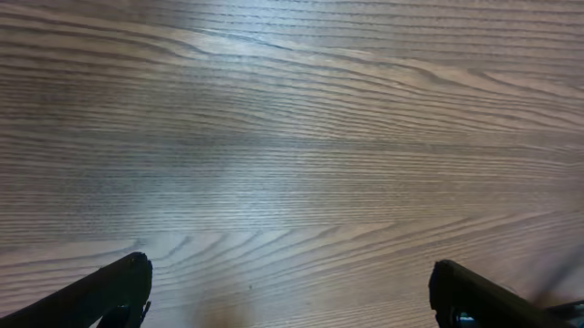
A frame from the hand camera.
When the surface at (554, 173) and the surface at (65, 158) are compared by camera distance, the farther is the surface at (554, 173).
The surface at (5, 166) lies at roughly 19.3 centimeters from the camera.
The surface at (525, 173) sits 35.3 centimeters from the camera.
